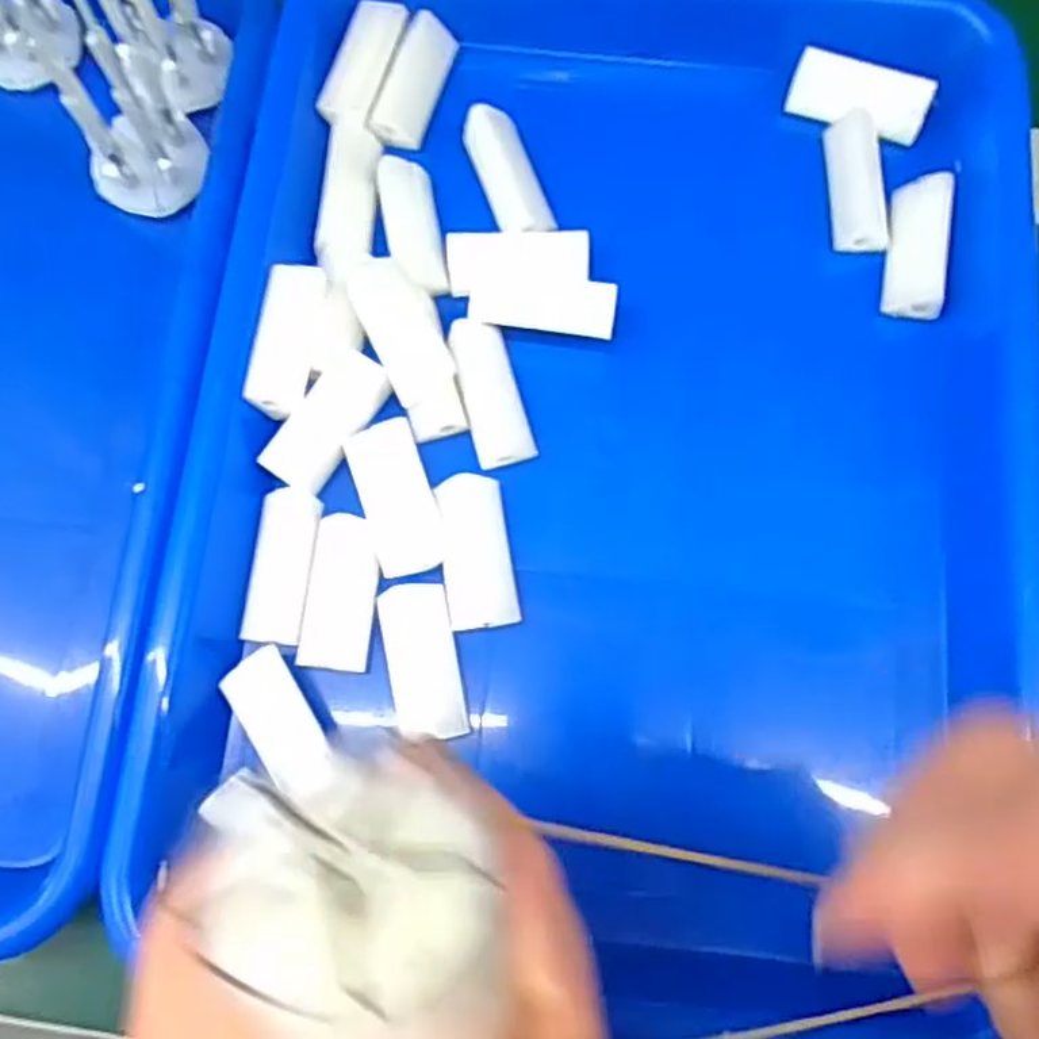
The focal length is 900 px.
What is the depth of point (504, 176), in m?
0.294
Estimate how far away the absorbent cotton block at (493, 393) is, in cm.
28.3
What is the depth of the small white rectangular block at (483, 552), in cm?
27.3
